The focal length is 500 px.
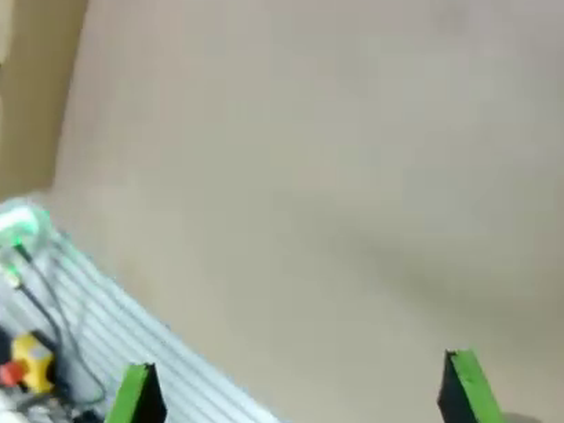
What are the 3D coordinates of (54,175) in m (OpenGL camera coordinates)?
(-0.203, 0.034, -0.417)

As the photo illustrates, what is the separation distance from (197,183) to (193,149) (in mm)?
23

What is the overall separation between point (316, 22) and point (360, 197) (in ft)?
0.32

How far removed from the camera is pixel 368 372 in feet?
0.97

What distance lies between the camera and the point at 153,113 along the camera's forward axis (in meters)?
0.34

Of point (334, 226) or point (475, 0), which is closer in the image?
point (475, 0)

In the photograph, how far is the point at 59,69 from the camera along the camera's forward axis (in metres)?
0.36

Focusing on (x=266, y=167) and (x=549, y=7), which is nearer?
(x=549, y=7)

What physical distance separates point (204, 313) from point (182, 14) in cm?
20.9

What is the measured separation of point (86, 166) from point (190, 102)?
0.422 feet

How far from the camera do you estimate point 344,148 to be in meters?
0.27

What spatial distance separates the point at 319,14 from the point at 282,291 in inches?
6.65

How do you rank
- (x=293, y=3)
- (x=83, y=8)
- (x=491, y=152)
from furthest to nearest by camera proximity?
(x=83, y=8)
(x=293, y=3)
(x=491, y=152)

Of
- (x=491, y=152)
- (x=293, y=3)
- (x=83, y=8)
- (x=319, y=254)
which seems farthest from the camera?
(x=83, y=8)

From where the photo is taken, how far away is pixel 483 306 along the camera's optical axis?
248 millimetres

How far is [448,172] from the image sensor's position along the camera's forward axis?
242 mm

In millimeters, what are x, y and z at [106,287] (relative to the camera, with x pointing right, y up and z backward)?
(-238, -101, -649)

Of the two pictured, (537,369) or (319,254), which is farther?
(319,254)

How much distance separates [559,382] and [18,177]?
1.376 feet

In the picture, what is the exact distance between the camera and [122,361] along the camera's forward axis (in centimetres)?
68.1

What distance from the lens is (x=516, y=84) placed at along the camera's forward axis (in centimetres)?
21.4

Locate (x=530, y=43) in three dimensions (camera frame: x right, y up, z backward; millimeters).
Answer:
(115, 79, -205)

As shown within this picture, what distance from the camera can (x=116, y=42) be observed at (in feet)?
1.10
